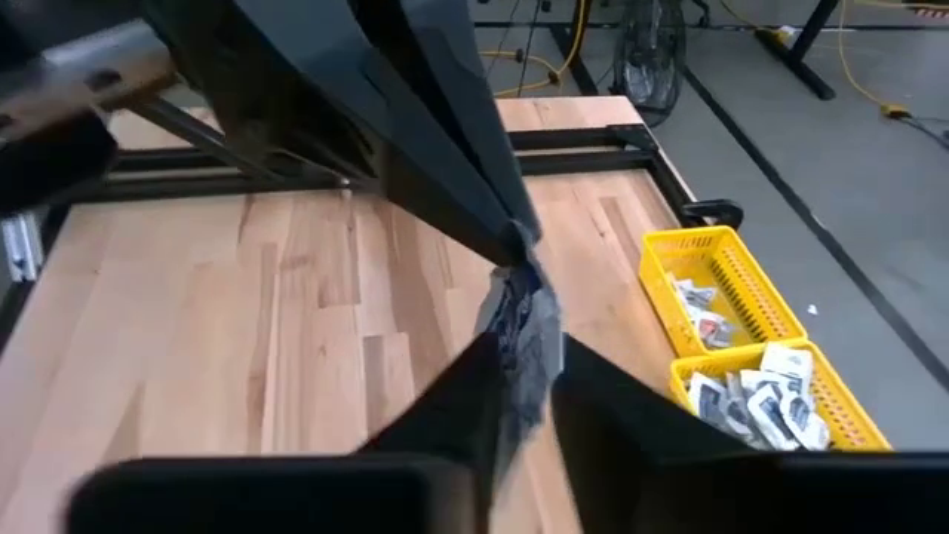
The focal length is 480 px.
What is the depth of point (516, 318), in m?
0.106
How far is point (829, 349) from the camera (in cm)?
152.4
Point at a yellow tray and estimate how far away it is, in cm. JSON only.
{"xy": [703, 254], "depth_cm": 56.5}
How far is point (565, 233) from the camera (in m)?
0.595
